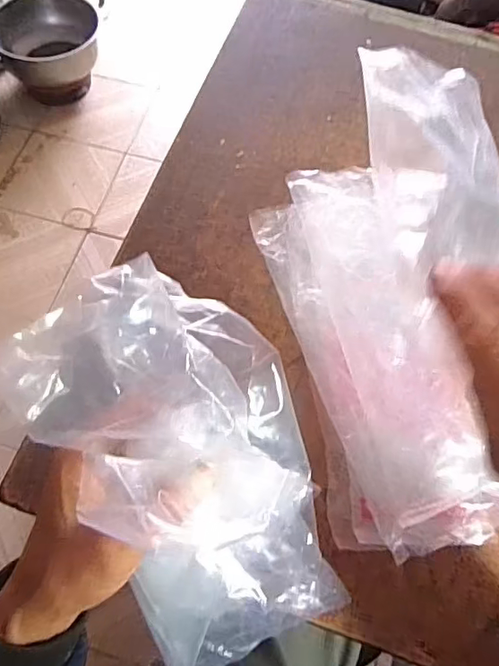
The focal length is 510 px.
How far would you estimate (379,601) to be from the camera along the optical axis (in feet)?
1.12

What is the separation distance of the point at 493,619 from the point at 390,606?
0.217ft

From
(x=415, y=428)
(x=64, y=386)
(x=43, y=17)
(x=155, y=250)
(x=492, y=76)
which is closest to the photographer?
(x=64, y=386)

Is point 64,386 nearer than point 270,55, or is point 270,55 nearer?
point 64,386

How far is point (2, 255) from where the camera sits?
50.93 inches

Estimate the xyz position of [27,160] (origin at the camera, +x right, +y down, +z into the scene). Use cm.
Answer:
(-65.0, -50.4, 142.6)

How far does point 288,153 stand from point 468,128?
16.6 cm

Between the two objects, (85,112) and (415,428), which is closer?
(415,428)

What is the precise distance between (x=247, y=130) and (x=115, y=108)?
1.25 m

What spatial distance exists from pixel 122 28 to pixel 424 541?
1879 millimetres

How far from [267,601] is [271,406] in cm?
11.4

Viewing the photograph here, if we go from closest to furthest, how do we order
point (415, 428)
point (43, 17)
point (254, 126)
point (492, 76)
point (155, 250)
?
point (415, 428)
point (155, 250)
point (254, 126)
point (492, 76)
point (43, 17)

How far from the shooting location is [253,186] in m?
0.46

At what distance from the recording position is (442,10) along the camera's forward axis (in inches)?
65.12

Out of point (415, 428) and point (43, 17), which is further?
point (43, 17)

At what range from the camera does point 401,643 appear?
0.34 m

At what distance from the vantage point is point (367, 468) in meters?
0.35

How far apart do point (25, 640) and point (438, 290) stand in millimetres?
282

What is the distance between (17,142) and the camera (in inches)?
56.47

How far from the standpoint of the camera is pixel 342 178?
42.5 cm

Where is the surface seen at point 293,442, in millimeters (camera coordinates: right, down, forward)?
(24, 63, 305)

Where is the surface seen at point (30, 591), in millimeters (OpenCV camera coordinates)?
(-116, 135, 266)

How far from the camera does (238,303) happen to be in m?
0.41
